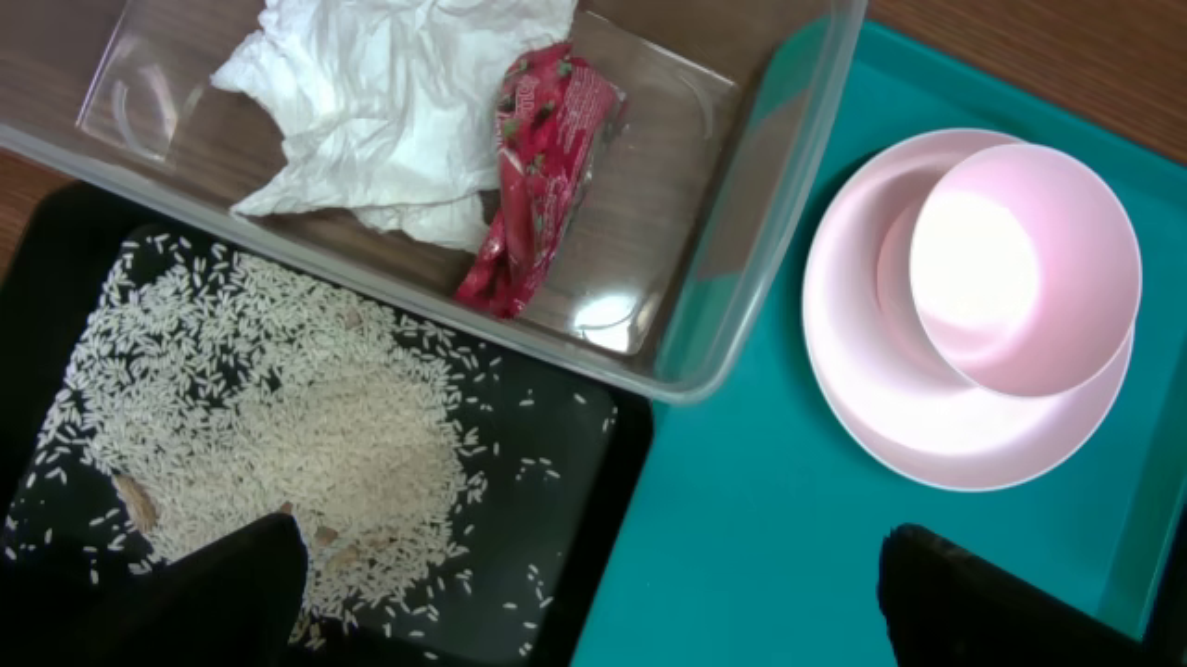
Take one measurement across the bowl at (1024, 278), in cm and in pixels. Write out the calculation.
Actual size ~ 12.7 cm
Edge pixels: (1022, 143), (1022, 395)
Size in pixels = 395 - 143 = 252 px
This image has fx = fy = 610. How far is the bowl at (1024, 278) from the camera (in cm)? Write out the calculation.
Depth = focal length * actual size / size in pixels = 610 * 12.7 / 252 = 30.7 cm
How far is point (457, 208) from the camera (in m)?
0.284
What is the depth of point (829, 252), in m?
0.315
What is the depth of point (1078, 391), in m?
0.324
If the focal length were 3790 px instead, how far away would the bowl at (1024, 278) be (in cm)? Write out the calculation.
Depth = focal length * actual size / size in pixels = 3790 * 12.7 / 252 = 191.0 cm
